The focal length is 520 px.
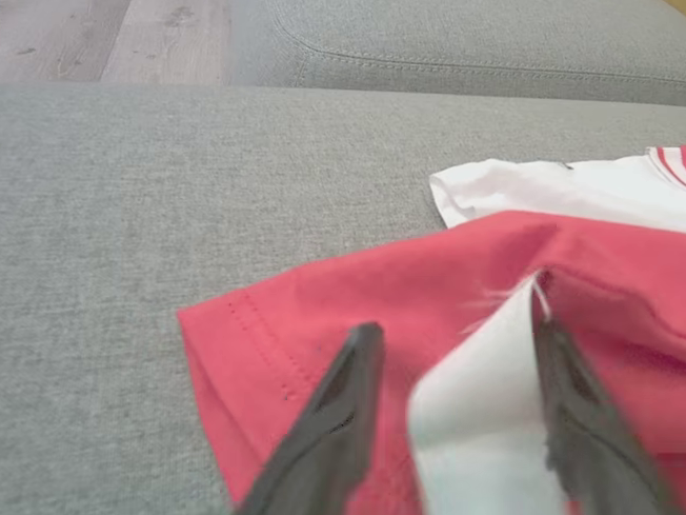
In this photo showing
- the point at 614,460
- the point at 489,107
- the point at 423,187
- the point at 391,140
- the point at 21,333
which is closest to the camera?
the point at 614,460

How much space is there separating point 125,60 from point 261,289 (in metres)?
1.152

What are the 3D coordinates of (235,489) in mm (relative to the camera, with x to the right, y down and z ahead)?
(-23, 49, 112)

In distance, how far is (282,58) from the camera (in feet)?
1.509

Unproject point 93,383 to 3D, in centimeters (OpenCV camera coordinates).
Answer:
(-5.9, 3.1, 13.5)

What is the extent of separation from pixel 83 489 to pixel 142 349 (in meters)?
0.037

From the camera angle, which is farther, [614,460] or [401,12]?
[401,12]

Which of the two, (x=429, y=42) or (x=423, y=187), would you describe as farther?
(x=429, y=42)

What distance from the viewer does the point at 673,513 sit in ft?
0.187

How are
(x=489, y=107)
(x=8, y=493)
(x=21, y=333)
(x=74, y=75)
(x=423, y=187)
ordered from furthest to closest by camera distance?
1. (x=74, y=75)
2. (x=489, y=107)
3. (x=423, y=187)
4. (x=21, y=333)
5. (x=8, y=493)

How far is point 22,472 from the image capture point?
119 millimetres

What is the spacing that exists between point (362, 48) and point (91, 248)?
32.9 cm

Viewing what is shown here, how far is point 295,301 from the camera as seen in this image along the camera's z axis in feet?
0.451

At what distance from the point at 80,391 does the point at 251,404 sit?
4.2 cm

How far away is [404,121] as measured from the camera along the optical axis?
25.9 centimetres

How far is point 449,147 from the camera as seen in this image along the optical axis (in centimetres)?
23.4

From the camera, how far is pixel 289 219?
0.605 ft

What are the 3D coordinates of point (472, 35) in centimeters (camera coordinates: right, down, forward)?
(11.5, -19.7, 45.7)

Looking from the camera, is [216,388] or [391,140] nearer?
[216,388]

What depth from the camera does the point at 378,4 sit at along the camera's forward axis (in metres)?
0.470

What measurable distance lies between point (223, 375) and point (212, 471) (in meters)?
0.022

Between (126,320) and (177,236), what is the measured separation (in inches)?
1.41

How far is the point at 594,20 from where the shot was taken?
498mm
